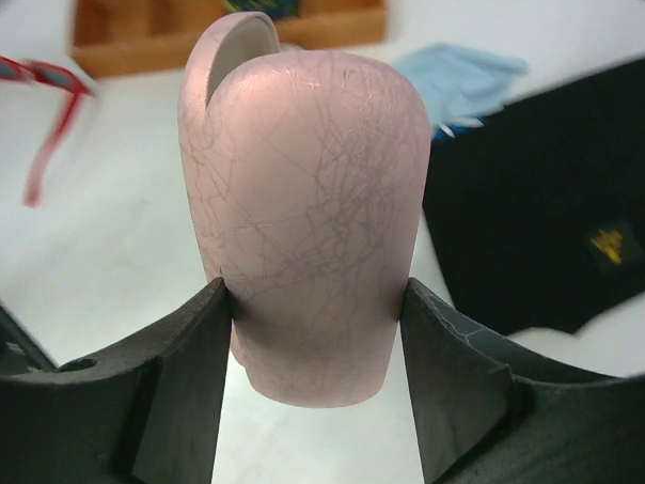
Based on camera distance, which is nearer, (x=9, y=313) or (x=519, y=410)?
(x=519, y=410)

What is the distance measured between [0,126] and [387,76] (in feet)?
1.827

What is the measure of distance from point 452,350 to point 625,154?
0.406 m

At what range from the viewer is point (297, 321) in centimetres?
13.2

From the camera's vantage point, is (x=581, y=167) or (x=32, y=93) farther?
(x=32, y=93)

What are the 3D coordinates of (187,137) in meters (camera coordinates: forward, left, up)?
(0.111, 0.036, 0.028)

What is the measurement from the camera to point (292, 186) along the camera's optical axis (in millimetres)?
105

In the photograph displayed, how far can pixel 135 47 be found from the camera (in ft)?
1.435

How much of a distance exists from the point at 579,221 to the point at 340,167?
364 millimetres

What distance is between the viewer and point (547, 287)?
14.59 inches

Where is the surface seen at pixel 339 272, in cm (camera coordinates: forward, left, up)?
(12.2, -0.5, -0.9)

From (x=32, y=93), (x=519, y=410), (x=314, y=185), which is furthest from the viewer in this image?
(x=32, y=93)

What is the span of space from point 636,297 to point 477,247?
14.5cm

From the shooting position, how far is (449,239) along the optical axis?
1.280 ft

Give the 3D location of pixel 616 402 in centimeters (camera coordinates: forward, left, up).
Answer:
(4.5, -3.2, -1.8)

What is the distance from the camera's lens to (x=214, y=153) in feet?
0.346

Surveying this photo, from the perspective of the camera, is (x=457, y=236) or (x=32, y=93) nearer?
(x=457, y=236)

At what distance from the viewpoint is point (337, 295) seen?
127 mm

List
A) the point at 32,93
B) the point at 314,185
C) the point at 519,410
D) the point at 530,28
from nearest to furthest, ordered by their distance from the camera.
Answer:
the point at 519,410 → the point at 314,185 → the point at 530,28 → the point at 32,93

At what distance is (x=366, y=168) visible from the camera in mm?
103

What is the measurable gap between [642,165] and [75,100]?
1.965ft

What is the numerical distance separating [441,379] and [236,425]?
0.329m

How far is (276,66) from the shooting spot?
9.4 centimetres
